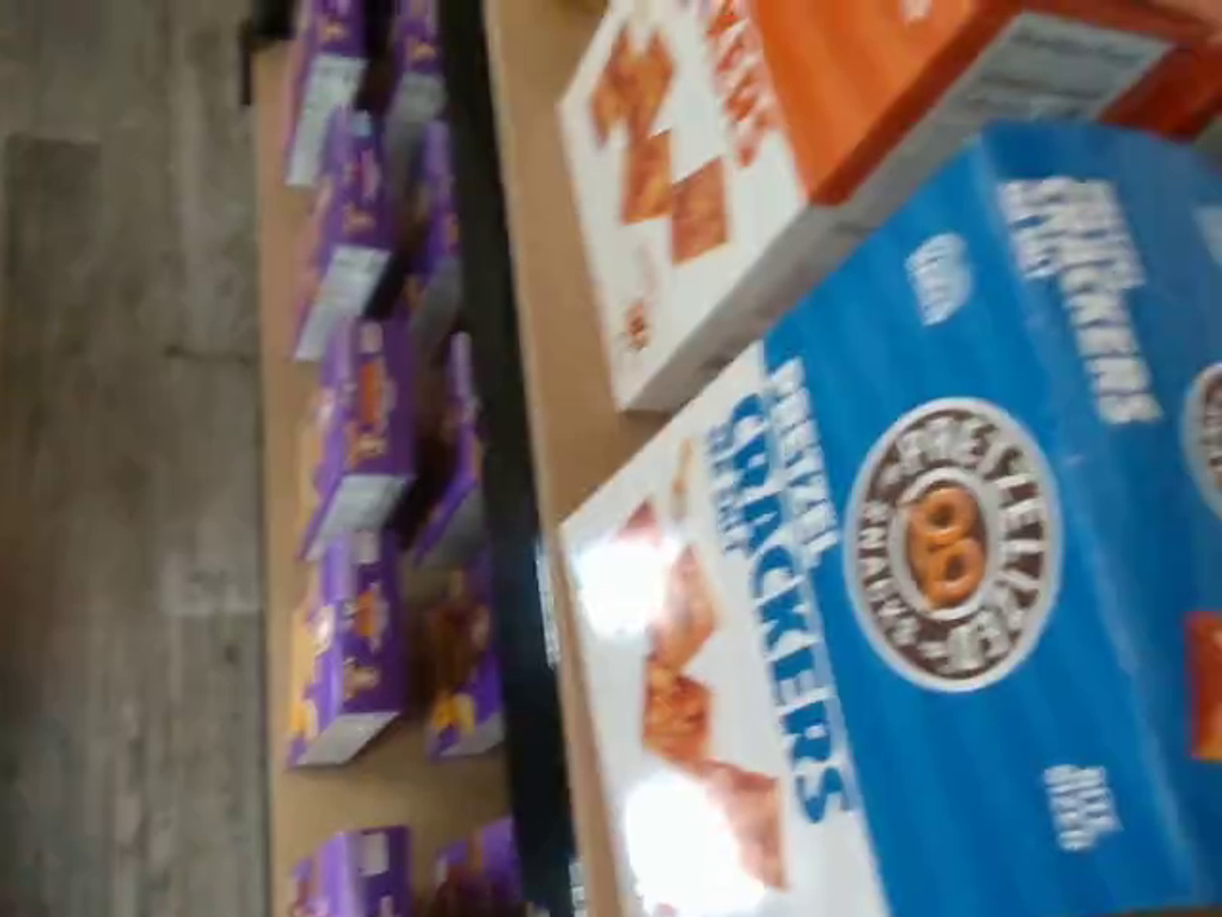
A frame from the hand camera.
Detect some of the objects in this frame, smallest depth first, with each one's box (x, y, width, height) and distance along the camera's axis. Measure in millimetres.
blue cracker box: [563, 124, 659, 793]; 236 mm
orange cracker box: [559, 0, 646, 411]; 358 mm
purple snack box: [317, 825, 95, 92]; 761 mm
purple snack box: [288, 531, 119, 235]; 808 mm
purple snack box: [435, 818, 88, 88]; 849 mm
purple snack box: [300, 317, 114, 243]; 890 mm
purple snack box: [426, 554, 78, 204]; 924 mm
purple snack box: [294, 107, 101, 254]; 957 mm
purple snack box: [412, 332, 73, 237]; 995 mm
purple snack box: [409, 120, 53, 233]; 1025 mm
purple snack box: [286, 0, 81, 187]; 1074 mm
purple snack box: [386, 0, 59, 164]; 1088 mm

